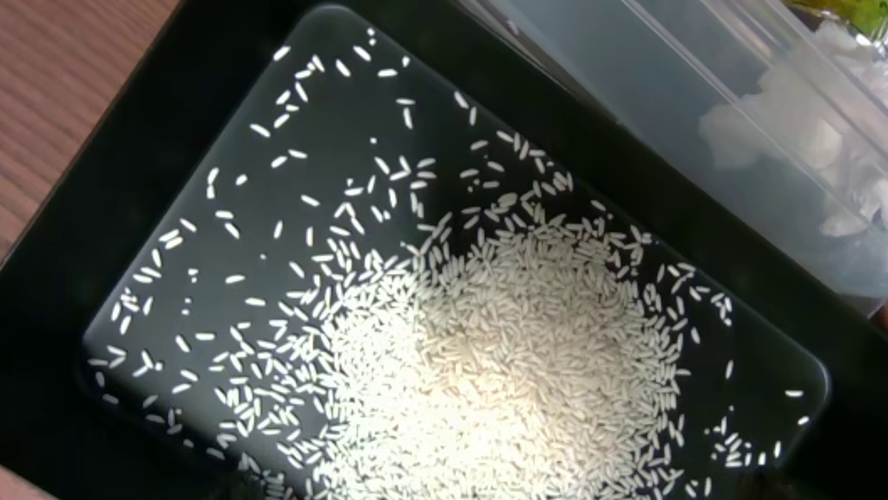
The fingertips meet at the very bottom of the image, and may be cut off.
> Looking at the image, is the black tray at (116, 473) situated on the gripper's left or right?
left
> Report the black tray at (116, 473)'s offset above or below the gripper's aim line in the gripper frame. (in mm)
down: 56
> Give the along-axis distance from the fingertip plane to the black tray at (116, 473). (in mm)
64
